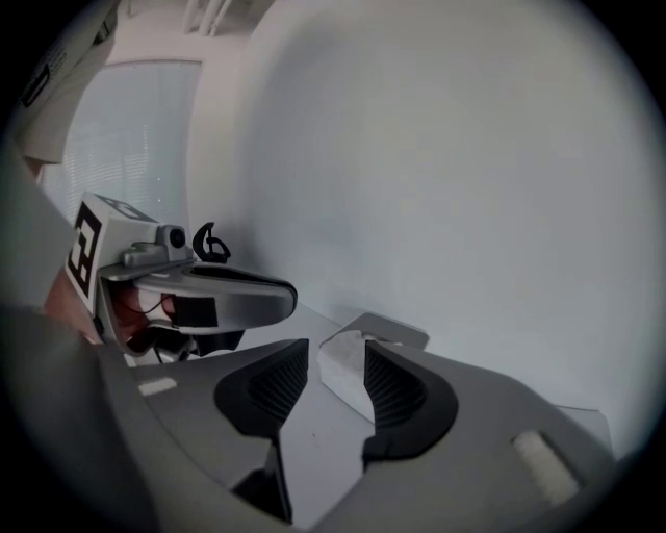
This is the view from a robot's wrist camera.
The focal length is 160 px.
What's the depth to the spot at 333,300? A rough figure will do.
Around 42 centimetres.

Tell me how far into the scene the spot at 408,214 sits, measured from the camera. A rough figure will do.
Its depth is about 23 centimetres.

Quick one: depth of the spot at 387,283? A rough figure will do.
Somewhere near 29 centimetres.

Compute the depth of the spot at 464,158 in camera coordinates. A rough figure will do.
Roughly 15 centimetres.

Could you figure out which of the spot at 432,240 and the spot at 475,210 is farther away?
The spot at 432,240 lies farther out.

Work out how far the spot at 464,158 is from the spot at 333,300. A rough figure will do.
It's about 40 centimetres.

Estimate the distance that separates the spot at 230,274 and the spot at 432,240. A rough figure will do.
26 centimetres

